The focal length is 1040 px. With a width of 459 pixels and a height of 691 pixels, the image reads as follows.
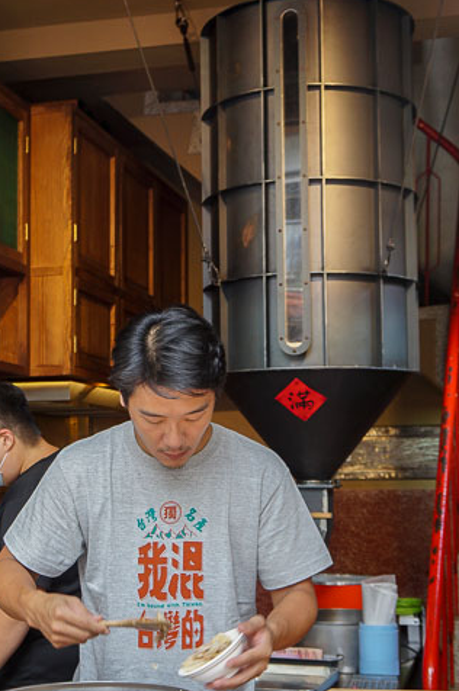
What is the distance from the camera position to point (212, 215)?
157 inches

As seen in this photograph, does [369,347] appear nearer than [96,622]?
No

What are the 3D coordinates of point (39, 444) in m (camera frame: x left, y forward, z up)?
(0.56, 3.06, -0.30)

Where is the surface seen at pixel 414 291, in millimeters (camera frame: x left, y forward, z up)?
(-689, 3955, 201)

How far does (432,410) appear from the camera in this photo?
5.93 m

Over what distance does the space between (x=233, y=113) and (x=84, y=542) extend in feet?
7.23

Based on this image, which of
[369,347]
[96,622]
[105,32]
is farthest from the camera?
[105,32]

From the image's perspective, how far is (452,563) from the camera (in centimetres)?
420

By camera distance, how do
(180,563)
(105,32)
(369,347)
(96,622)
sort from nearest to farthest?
(96,622) → (180,563) → (369,347) → (105,32)

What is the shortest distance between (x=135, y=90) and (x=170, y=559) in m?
3.60

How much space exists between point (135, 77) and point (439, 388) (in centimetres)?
232

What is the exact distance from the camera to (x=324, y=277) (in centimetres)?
367

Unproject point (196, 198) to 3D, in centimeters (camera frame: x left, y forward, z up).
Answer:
(19, 611, 85)

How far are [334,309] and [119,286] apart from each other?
1.76 m

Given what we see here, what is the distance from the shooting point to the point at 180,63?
15.8 ft

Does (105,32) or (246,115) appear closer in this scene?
(246,115)

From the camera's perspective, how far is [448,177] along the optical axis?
7.51 metres

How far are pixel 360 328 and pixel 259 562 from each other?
1.70 m

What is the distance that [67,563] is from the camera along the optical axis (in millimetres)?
2105

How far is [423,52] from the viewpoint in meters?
6.62

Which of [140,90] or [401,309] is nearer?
[401,309]

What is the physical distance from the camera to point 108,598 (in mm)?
2047

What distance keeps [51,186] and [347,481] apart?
247cm
